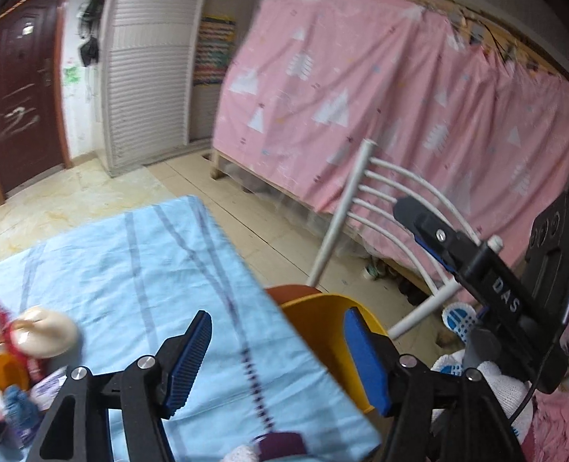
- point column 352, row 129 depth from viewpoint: 109.8 cm
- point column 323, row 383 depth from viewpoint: 18.9 cm
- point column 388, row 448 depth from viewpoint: 3.8 cm
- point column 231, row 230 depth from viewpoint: 142.9 cm
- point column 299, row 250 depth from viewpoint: 142.4 cm
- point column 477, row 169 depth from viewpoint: 83.7 cm
